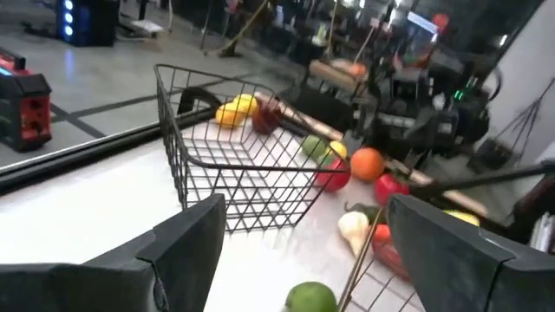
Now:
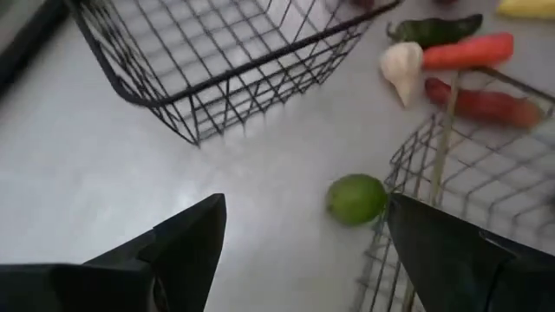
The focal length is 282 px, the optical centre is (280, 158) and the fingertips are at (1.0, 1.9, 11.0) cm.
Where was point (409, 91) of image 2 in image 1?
[360, 246]
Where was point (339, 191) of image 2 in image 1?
[298, 289]
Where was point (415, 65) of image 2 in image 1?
[363, 228]
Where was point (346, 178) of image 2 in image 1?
[304, 283]
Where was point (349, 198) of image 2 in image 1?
[305, 294]
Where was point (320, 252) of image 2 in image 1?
out of view
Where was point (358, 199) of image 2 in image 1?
[313, 296]
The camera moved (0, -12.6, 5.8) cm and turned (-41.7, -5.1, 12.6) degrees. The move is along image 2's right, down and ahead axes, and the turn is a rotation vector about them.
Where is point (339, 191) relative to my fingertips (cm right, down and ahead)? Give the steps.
Same point in image 1: (298, 289)
Lens distortion: small
Without the rotation = (298, 289) rotated by (41.7, 5.1, -12.6) degrees = (327, 65)
Disparity in y = 65 − 191 = -126 px
Pixels from centre = 65 − 158 = -93 px
Depth = (focal length × move down − pixels from centre × move ahead) / disparity = (282 × (-12.6) − (-93) × 5.8) / (-126) = (-3553.2 − (-539.4)) / (-126) = -3013.8 / (-126) = 23.9 cm
Right of the camera = (x − centre x) × depth / focal length = (339 − 280) × 23.9 / 282 = 5.0 cm
Down from the camera = (y − centre y) × depth / focal length = (191 − 158) × 23.9 / 282 = 2.8 cm
From the fingertips = (right, down, depth) − fingertips = (5.0, 2.8, 23.9) − (1.0, 1.9, 11.0) = (4.0, 0.9, 12.9) cm
Between the fingers? no
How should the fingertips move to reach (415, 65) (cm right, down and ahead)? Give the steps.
Same point in image 1: (363, 228)
Lens distortion: small
Without the rotation = (363, 228) rotated by (41.7, 5.1, -12.6) degrees = (394, -18)
Disparity in y = -18 − 65 = -83 px
Pixels from centre = -18 − 158 = -176 px
Depth = (focal length × move down − pixels from centre × move ahead) / disparity = (282 × (-12.6) − (-176) × 5.8) / (-83) = (-3553.2 − (-1020.8)) / (-83) = -2532.4 / (-83) = 30.5 cm
Right of the camera ≈ 14.8 cm
Down from the camera ≈ -10.2 cm
From the fingertips = (right, down, depth) − fingertips = (14.8, -10.2, 30.5) − (1.0, 1.9, 11.0) = (13.8, -12.1, 19.5) cm
Between the fingers? no
